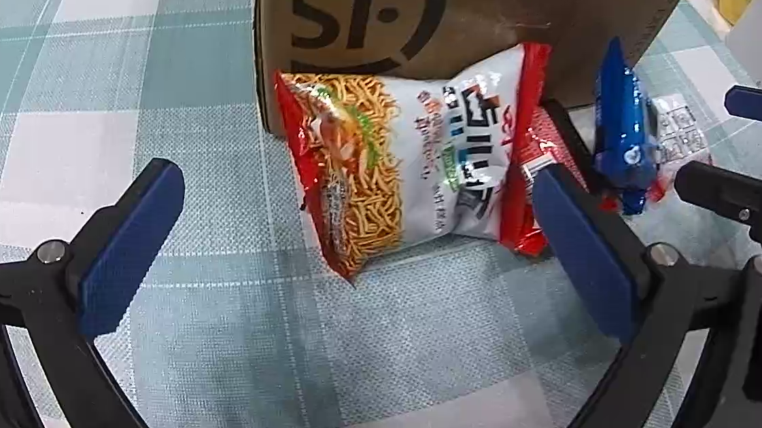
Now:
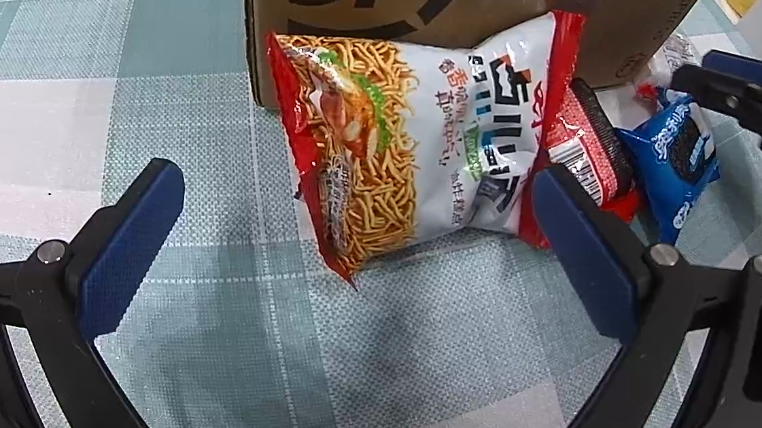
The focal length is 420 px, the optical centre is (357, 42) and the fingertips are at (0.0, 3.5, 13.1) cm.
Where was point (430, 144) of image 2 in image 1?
[412, 162]
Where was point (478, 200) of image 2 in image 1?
[460, 208]
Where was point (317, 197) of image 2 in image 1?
[320, 209]
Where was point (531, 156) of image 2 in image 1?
[503, 170]
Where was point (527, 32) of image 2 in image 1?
[497, 63]
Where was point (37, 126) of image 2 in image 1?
[67, 152]
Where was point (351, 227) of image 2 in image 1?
[348, 233]
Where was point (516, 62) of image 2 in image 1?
[485, 90]
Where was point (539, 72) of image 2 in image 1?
[507, 97]
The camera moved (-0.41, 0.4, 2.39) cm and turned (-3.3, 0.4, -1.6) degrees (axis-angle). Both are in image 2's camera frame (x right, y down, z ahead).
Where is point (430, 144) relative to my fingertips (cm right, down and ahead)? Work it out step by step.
Match in image 1: (412, 162)
Lens distortion: small
Corrected for the turn = (412, 162) rotated by (3.3, -0.4, 1.6) degrees = (405, 138)
Shift in x = 405 − 430 = -25 px
Pixels from centre = 405 − 357 = 48 px
Depth = (focal length × move right − pixels from centre × move ahead) ÷ shift = (420 × (-0.41) − 48 × 2.39) ÷ (-25) = (-172.2 − 114.72) ÷ (-25) = -286.92 ÷ (-25) = 11.5 cm
Right of the camera = (x − centre x) × depth ÷ focal length = (430 − 357) × 11.5 ÷ 420 = 2.0 cm
Down from the camera = (y − centre y) × depth ÷ focal length = (144 − 42) × 11.5 ÷ 420 = 2.8 cm
From the fingertips = (right, down, depth) − fingertips = (2.0, 2.8, 11.5) − (0.0, 3.5, 13.1) = (2.0, -0.7, -1.6) cm
Between the fingers? maybe
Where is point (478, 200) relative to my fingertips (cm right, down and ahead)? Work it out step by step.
Match in image 1: (460, 208)
Lens distortion: too large to triangulate
Estimated depth ≈ 12.1 cm
Right of the camera ≈ 3.8 cm
Down from the camera ≈ 4.9 cm
From the fingertips = (right, down, depth) − fingertips = (3.8, 4.9, 12.1) − (0.0, 3.5, 13.1) = (3.8, 1.4, -1.0) cm
Between the fingers? maybe
